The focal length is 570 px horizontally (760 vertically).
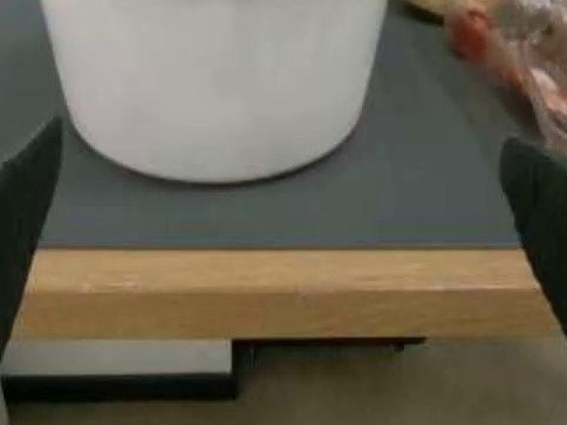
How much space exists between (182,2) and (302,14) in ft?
0.188

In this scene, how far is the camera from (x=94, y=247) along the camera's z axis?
10.98 inches

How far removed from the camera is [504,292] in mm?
281

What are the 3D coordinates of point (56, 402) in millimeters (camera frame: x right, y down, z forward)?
(-496, 311, 1237)

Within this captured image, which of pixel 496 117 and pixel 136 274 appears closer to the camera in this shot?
pixel 136 274

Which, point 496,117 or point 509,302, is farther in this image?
point 496,117

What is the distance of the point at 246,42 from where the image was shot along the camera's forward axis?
0.266m

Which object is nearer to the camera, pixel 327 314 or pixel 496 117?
pixel 327 314

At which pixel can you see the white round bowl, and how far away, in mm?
(213, 24), 257 mm

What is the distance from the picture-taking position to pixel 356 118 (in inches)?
13.72

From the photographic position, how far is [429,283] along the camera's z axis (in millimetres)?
278

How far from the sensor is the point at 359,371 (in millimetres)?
1339

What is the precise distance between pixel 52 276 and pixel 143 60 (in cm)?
8.9

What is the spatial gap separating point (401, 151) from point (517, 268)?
87 millimetres

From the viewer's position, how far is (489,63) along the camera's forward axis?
40.9cm

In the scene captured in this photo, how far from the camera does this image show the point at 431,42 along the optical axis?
1.520ft

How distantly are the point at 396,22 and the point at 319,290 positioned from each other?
281 mm

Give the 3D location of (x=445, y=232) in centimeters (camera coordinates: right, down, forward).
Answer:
(8.1, 0.7, 29.7)
